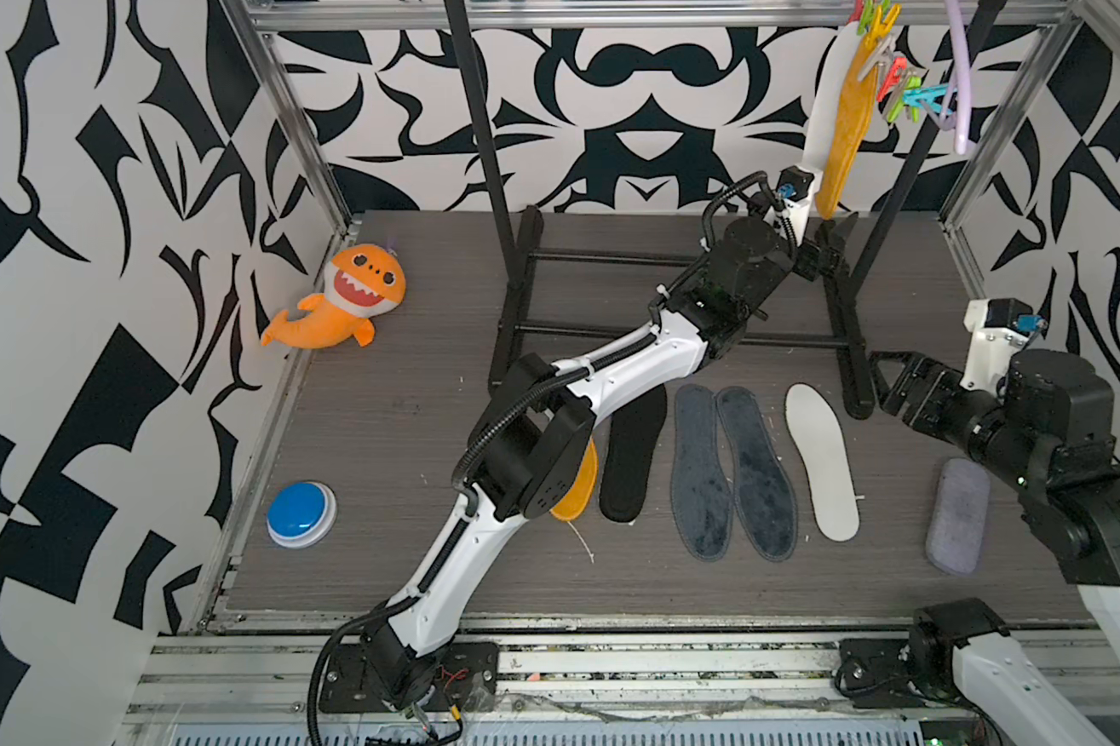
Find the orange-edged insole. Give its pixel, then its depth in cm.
(815, 424), 96.0 cm
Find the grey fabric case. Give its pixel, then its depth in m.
(959, 523), 0.837 m
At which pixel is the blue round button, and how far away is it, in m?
(304, 511), 0.863 m
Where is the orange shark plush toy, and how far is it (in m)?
(360, 281), 1.025 m
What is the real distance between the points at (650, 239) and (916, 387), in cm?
68.0
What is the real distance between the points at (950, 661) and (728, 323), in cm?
40.2
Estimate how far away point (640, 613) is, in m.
0.801
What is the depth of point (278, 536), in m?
0.847
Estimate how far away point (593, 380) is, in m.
0.592
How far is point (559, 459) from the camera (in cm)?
54.9
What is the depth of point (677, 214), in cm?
127.0
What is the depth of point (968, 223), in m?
1.265
